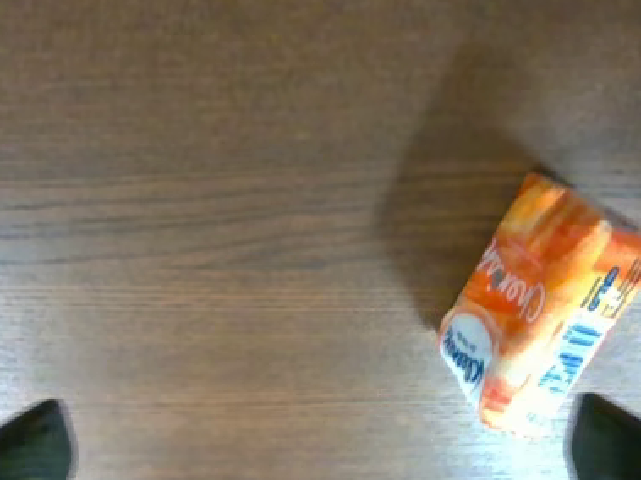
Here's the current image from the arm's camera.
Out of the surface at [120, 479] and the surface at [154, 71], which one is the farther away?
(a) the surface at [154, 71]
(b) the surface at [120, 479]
(b)
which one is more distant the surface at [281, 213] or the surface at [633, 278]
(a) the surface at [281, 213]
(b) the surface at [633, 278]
(a)
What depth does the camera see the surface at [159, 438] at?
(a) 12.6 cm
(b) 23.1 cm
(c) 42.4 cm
(b)
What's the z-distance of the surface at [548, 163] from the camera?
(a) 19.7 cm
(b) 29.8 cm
(a)
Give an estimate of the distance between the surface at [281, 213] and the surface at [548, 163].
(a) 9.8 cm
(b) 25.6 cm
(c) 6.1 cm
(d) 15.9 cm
(a)
